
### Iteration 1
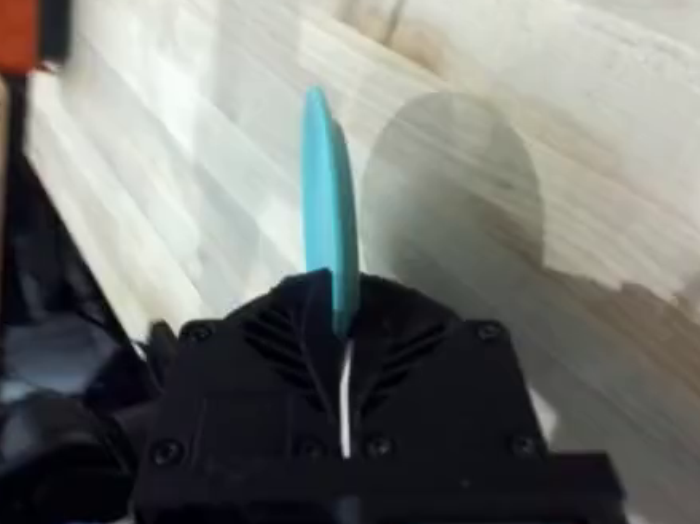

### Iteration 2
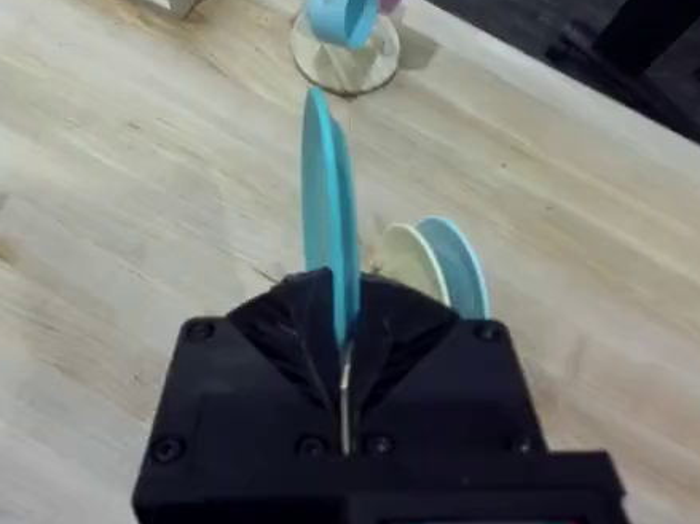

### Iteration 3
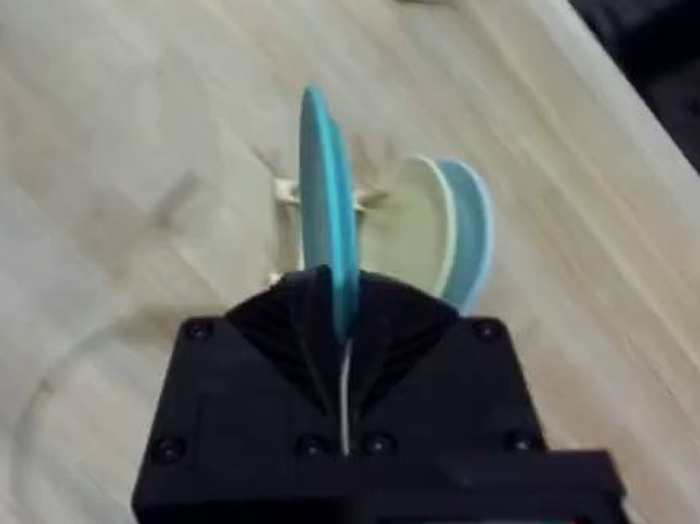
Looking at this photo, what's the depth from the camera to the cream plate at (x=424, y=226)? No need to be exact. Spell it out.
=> three hundred sixty millimetres
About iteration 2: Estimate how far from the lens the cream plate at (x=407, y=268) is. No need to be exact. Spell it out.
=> three hundred ninety-three millimetres
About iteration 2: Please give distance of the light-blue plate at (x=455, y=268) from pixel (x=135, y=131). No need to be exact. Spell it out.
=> two hundred ninety-one millimetres
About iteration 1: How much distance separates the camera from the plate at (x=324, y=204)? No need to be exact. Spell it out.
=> one hundred eighty millimetres
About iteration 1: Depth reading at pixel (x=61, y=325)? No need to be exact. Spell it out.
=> two thousand five hundred two millimetres
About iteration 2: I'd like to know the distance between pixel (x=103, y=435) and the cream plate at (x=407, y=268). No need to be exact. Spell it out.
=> two hundred forty-four millimetres
